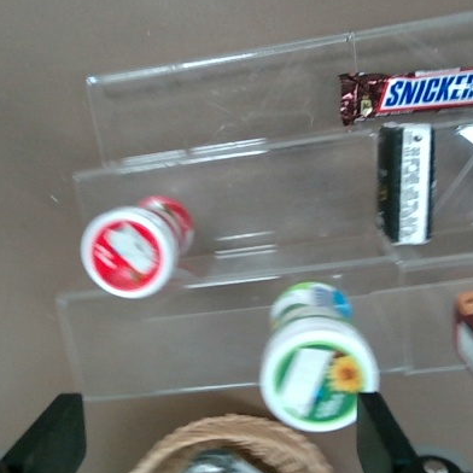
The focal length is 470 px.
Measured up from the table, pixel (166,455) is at 5.6 cm.
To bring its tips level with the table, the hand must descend 29.8 cm.
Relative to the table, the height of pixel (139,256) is 17.1 cm.
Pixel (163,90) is 0.0 cm above the table.
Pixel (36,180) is 0.0 cm above the table.
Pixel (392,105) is 4.7 cm above the table.
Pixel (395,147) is 14.0 cm above the table.
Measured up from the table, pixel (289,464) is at 3.3 cm.
